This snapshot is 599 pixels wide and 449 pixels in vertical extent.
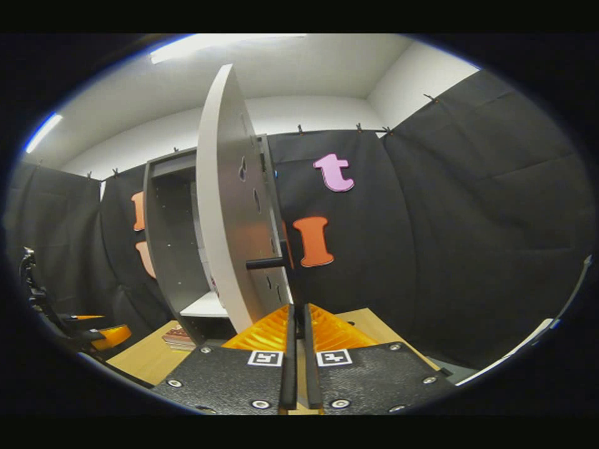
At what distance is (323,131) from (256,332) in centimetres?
132.4

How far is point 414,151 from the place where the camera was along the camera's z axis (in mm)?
995

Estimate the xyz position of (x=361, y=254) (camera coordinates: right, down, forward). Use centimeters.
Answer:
(35.8, 19.2, 109.0)

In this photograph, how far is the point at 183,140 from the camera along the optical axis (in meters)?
1.612

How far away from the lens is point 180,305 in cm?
57.2

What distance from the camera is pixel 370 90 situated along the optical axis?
174.8 centimetres

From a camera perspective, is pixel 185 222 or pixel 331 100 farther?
pixel 331 100

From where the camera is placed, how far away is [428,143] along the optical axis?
0.879 m

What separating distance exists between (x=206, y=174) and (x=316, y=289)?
1071 mm

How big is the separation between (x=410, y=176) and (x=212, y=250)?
4.135ft

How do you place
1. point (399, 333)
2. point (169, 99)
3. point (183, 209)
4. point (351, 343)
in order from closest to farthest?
point (351, 343) → point (183, 209) → point (399, 333) → point (169, 99)

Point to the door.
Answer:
[230,212]

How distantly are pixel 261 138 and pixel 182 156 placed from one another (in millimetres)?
274

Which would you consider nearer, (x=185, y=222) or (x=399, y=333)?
(x=185, y=222)

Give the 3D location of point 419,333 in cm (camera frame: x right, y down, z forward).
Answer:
(83.1, 83.8, 97.8)

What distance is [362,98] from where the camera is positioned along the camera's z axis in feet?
6.266

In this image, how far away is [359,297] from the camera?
1.066 meters

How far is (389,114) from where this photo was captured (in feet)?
5.409
